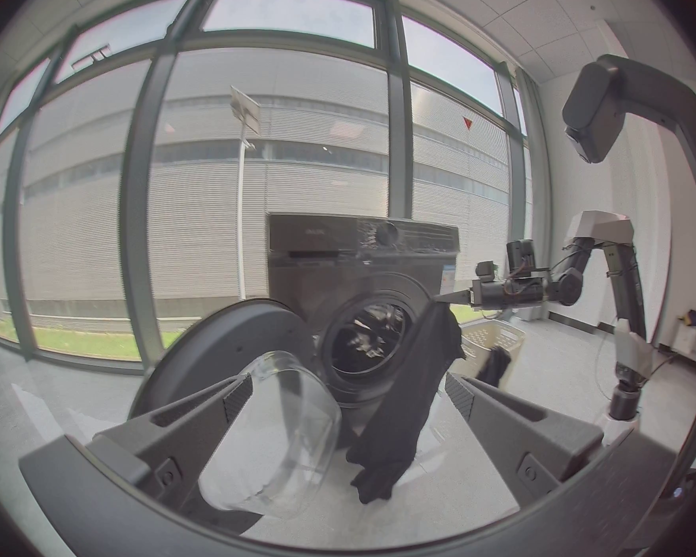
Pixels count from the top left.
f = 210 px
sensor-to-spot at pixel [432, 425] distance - 76.2 cm
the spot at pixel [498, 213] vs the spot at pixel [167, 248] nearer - the spot at pixel [167, 248]
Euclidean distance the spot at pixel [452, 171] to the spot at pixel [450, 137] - 26.1 cm
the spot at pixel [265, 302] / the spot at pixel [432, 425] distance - 90.8 cm
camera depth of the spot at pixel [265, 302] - 31.1 cm
